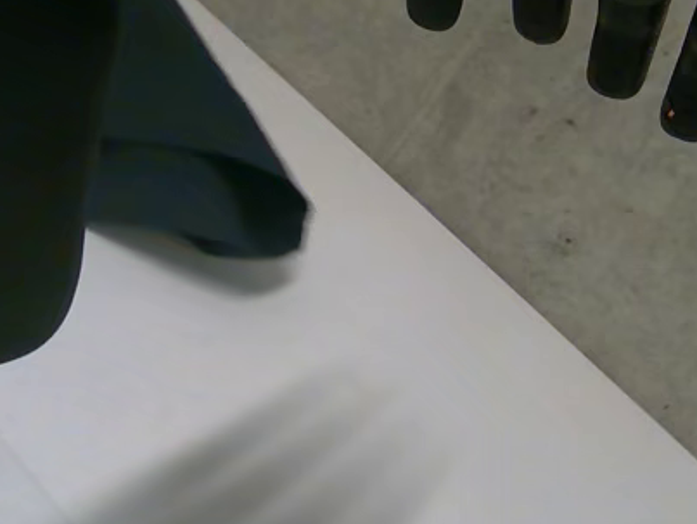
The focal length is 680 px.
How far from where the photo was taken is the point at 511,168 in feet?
2.307

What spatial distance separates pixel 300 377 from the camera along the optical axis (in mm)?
420

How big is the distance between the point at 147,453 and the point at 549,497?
28.8 cm

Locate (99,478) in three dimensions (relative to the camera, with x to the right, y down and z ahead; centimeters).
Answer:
(-10.6, 9.3, 29.6)

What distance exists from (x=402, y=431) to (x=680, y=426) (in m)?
0.376

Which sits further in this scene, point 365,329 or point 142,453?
point 365,329

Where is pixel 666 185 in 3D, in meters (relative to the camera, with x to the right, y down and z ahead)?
(0.304, -0.073, 0.631)

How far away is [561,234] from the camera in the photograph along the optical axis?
2.256ft

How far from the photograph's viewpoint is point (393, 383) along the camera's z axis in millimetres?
475

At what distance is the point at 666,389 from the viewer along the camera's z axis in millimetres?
659

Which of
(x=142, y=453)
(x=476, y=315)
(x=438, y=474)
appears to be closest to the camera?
(x=142, y=453)

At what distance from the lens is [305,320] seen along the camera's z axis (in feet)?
1.537

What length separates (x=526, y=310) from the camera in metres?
0.690

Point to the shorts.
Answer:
(189, 159)

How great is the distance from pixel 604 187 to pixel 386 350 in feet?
1.013

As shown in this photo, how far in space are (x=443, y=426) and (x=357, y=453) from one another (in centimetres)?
9.3

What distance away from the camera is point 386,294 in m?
0.564

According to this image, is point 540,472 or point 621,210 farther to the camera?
point 621,210
